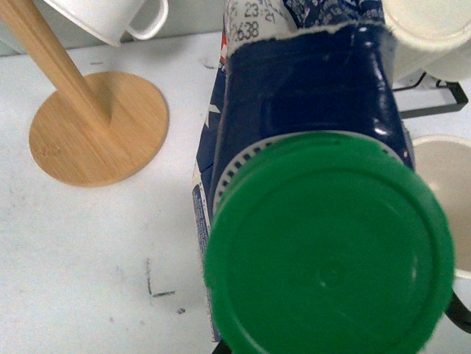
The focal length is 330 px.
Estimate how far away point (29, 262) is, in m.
0.261
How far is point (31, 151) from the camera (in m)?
0.293
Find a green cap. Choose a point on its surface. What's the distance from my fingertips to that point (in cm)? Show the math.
Where the fingertips would meet: pixel (281, 231), depth ≈ 10.2 cm
Green cap: pixel (330, 259), depth ≈ 5.7 cm
Forward = object depth - fingertip depth = 5.7 - 10.2 = -4.5 cm
Right of the fingertips ≈ 0.5 cm
Down from the fingertips ≈ -0.5 cm
Straight-line distance = √(forward² + right² + down²) = √((-4.5)² + 0.5² + (-0.5)²) = 4.6 cm
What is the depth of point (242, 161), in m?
0.062
